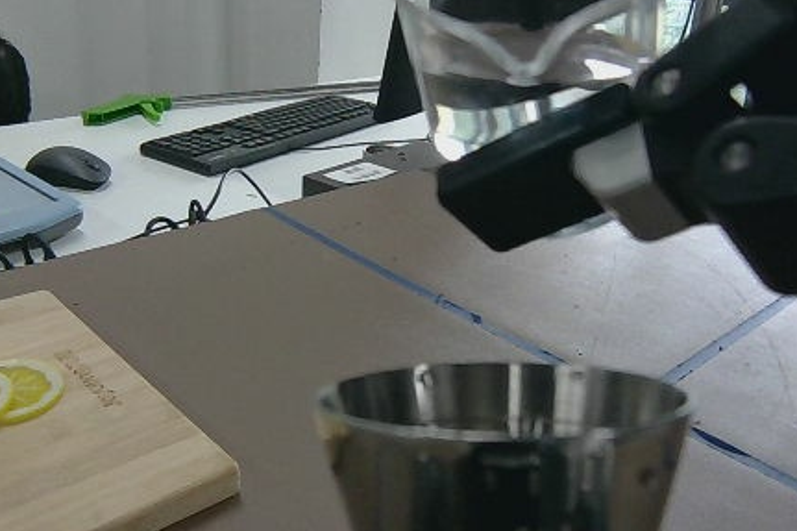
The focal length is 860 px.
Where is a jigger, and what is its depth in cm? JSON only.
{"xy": [503, 485], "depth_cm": 9.3}
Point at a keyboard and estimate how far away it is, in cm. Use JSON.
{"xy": [235, 143], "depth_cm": 124.1}
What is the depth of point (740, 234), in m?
0.115
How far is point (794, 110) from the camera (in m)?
0.127
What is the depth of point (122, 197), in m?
1.057
